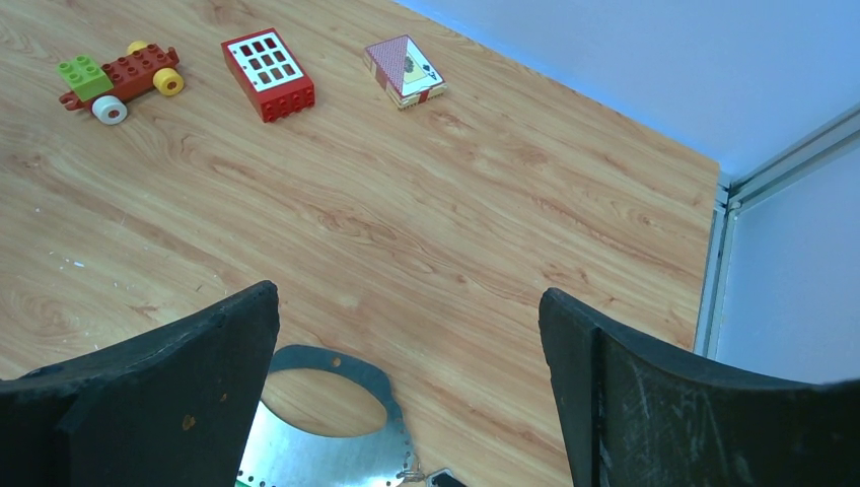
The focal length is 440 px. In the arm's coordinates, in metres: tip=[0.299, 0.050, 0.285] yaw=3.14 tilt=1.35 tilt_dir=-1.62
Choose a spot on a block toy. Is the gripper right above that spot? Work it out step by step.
Block toy: at (270, 75)
Spot straight below the gripper: (357, 394)
Gap right in the image ≈ -0.120 m
Gap up in the image ≈ 0.321 m
Image right, in the arm's axes = (cos(yaw), sin(yaw)) = (cos(3.14), sin(3.14)) = (-1.000, 0.002)
Image up, in the arm's axes = (-sin(yaw), cos(yaw)) = (-0.002, -1.000)
Move = gap right × image right + gap up × image up = -0.120 × (-1.000, 0.002) + 0.321 × (-0.002, -1.000) = (0.119, -0.321) m
New position = tip + move = (0.299, 0.050) + (0.119, -0.321) = (0.418, -0.271) m
Distance to move = √(0.119² + (-0.321)²) = 0.342 m
Lined up (within 0.02 m)? 0.342 ≥ 0.02, so no
